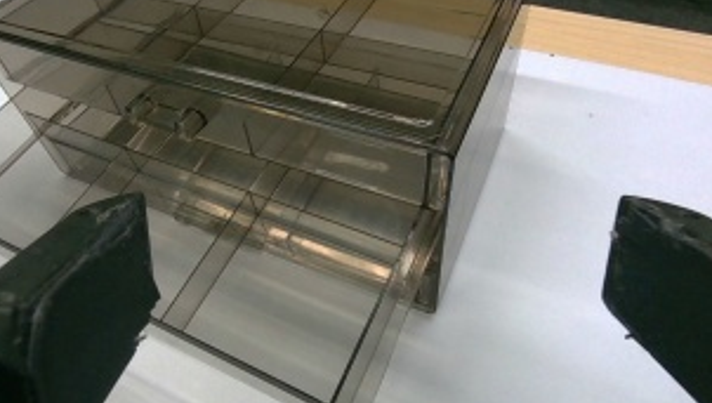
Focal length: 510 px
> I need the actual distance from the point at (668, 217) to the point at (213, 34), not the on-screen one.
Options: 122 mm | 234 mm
234 mm
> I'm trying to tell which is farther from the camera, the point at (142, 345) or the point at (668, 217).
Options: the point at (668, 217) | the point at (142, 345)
the point at (142, 345)
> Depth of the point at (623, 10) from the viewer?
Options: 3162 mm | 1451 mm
1451 mm
